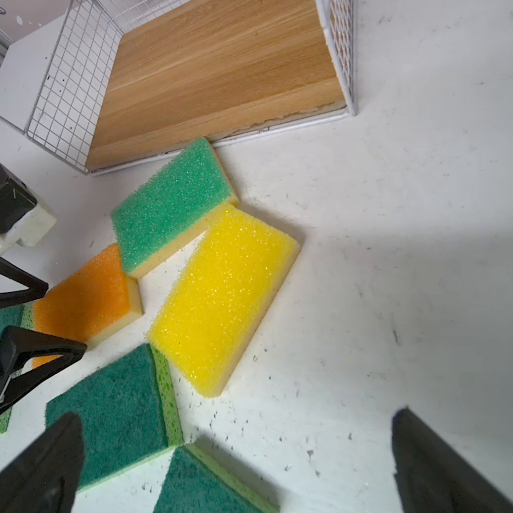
Prompt: If this image were a map with north pointing down, which of the yellow sponge at 210,316 or the light green sponge at 164,215 would lie further north?
(A) the yellow sponge
(B) the light green sponge
Response: (A) the yellow sponge

Prompt: If a push sent the yellow sponge at 210,316 sliding toward the orange sponge at 88,308, which direction would it head from the camera's viewpoint, right or left?
(A) right
(B) left
Response: (B) left

Prompt: Suppose a straight sweep across the picture passes the orange sponge at 88,308 and then the yellow sponge at 210,316. Does it end on the right or left side?
(A) right
(B) left
Response: (A) right

Prompt: Once the picture is rotated 180 degrees, which would have the larger top-origin y pixel value, the light green sponge at 164,215 or the orange sponge at 88,308?
(A) the orange sponge
(B) the light green sponge
Response: (B) the light green sponge

